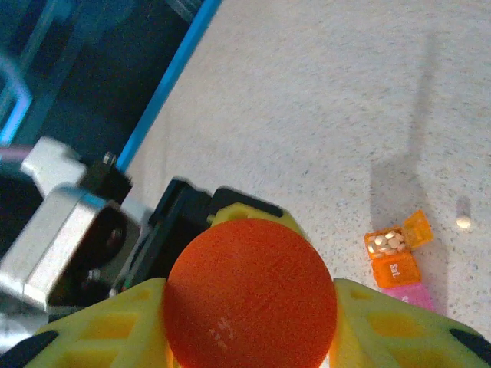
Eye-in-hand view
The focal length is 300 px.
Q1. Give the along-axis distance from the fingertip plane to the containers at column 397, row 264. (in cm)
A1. About 15.9 centimetres.

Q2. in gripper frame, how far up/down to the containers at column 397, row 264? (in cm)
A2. Down: 12.3 centimetres.

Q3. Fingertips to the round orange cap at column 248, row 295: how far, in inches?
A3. About 0.7 inches.

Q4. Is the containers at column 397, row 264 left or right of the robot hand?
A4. Right.

